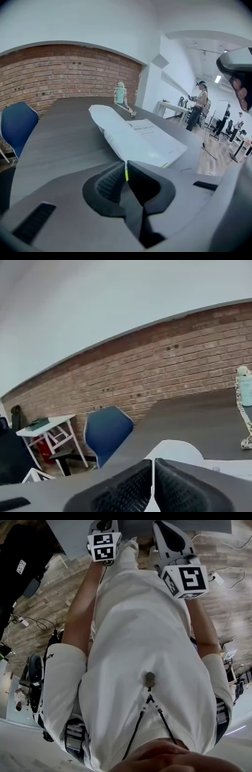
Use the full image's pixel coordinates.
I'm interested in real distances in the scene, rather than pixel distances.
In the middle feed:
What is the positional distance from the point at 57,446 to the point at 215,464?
70.30 inches

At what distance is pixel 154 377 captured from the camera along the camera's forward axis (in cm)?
131.2

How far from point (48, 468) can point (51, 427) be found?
124.2cm

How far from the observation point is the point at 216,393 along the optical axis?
0.999m

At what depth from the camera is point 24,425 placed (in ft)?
9.589

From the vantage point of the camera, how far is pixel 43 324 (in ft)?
5.521

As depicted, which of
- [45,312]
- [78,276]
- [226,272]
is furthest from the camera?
[45,312]

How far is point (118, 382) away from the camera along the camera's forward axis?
4.917 ft

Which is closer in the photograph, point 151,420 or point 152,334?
point 151,420

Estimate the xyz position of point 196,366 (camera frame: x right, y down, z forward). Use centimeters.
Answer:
(61.5, -18.0, 111.0)

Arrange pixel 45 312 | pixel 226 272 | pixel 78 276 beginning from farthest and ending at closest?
pixel 45 312 > pixel 78 276 > pixel 226 272

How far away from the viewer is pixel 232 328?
905 mm

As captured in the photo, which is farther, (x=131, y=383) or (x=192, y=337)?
(x=131, y=383)

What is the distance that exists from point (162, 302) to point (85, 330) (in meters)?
0.818

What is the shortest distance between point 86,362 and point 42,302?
1.098m

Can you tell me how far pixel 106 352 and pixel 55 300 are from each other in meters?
0.963

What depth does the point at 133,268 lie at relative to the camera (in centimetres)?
104.4

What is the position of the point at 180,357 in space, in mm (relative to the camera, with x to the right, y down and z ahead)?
(484, -265, 1159)

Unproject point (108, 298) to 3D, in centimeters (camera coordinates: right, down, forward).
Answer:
(-19.3, -83.0, 121.0)

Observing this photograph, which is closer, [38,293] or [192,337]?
[192,337]

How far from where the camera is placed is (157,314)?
1.045 metres

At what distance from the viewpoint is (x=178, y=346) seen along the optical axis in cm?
115.3

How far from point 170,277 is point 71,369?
1512 mm
